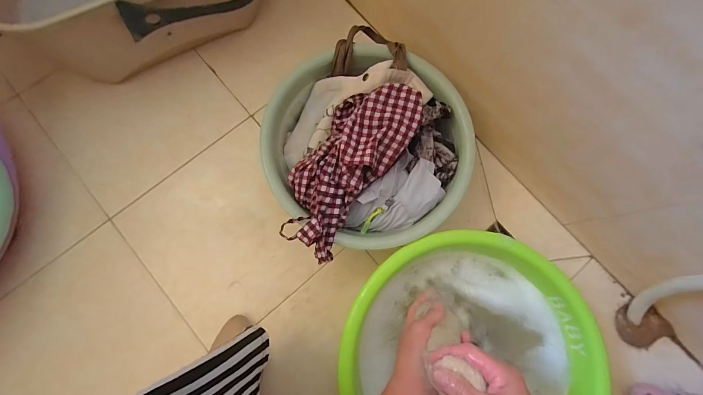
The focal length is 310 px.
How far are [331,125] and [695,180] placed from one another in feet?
1.437

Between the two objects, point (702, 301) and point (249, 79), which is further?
point (249, 79)

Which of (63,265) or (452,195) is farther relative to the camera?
(63,265)

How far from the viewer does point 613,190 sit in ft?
1.415

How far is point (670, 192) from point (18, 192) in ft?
3.093

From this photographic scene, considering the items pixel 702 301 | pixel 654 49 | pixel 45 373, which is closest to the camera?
pixel 654 49

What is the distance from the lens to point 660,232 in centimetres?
42.0

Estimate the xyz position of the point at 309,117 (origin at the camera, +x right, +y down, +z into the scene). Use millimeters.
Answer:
(-69, -130, 513)

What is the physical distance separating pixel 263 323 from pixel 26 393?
1.282 feet

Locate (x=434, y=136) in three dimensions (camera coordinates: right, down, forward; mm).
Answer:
(125, -92, 473)

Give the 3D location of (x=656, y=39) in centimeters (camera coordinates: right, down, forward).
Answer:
(28.4, -14.8, 29.3)

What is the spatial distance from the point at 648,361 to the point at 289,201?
643 mm

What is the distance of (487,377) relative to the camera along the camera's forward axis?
12.55 inches

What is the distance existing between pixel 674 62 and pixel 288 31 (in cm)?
58.1

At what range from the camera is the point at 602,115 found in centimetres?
37.0

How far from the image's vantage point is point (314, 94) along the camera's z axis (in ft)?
1.661

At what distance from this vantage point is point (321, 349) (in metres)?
0.524

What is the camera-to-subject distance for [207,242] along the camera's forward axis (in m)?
0.539

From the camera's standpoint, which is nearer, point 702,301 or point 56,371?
point 702,301

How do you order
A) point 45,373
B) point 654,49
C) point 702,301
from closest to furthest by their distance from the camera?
point 654,49, point 702,301, point 45,373

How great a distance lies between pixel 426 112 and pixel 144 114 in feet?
1.624

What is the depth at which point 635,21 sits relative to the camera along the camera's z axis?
11.60 inches

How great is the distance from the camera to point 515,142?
51.6cm
